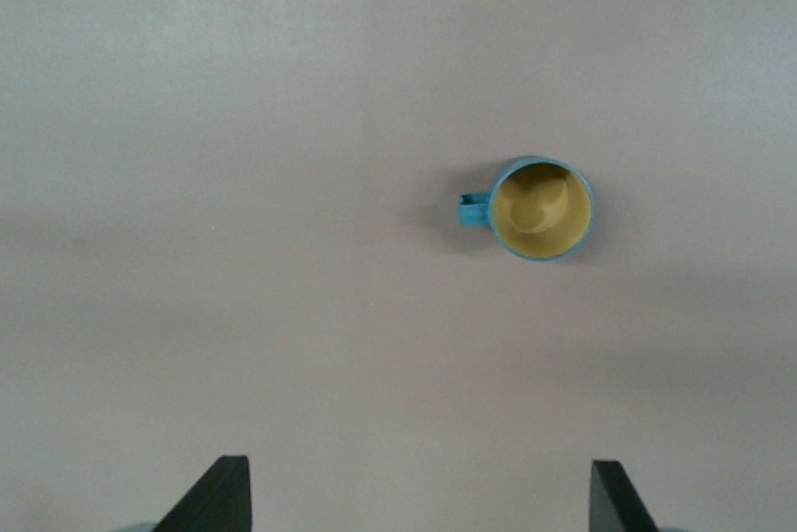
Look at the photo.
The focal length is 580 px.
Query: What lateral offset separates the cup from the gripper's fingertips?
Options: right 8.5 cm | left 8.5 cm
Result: right 8.5 cm
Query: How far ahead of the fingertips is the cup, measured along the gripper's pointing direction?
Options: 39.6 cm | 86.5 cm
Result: 39.6 cm
